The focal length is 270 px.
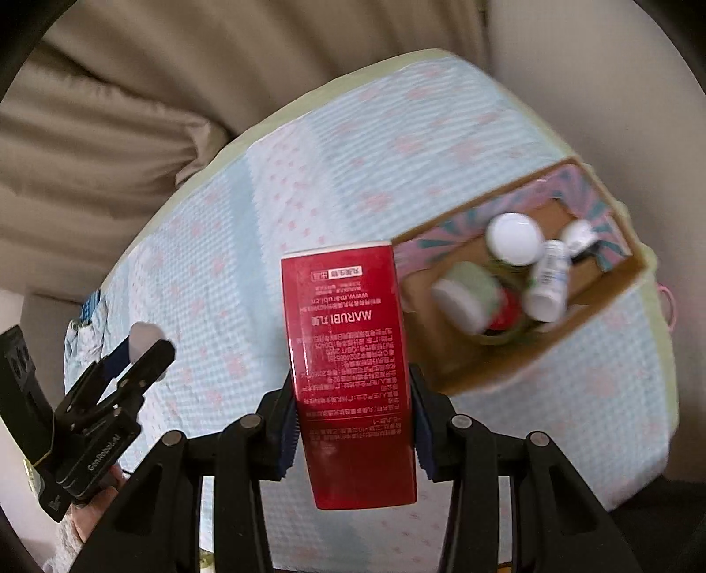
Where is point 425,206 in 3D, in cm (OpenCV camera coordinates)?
(10.9, -14.1, 37.5)

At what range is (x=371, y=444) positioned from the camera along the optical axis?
0.086m

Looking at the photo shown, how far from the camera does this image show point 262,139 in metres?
0.538

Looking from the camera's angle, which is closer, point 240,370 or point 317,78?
point 240,370

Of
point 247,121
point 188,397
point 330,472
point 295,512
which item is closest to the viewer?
point 330,472

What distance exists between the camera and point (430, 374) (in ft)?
1.080

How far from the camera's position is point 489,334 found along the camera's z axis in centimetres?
28.1

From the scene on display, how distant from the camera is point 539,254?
263 millimetres

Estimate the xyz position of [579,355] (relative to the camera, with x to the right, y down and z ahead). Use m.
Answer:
(0.300, 0.072, 0.256)

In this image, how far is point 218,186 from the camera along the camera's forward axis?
1.870ft

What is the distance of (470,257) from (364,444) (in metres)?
0.313

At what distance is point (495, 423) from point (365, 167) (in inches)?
17.45

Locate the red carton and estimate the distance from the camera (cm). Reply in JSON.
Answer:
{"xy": [349, 353], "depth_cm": 9.0}

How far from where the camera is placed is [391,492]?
8.3cm

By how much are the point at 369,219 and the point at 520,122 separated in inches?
13.57

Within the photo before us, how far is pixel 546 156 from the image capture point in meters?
0.311

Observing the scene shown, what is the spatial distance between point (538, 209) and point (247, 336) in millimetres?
517

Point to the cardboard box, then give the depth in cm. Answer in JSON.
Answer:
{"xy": [454, 351], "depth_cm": 32.4}

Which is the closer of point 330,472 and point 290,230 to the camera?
point 330,472
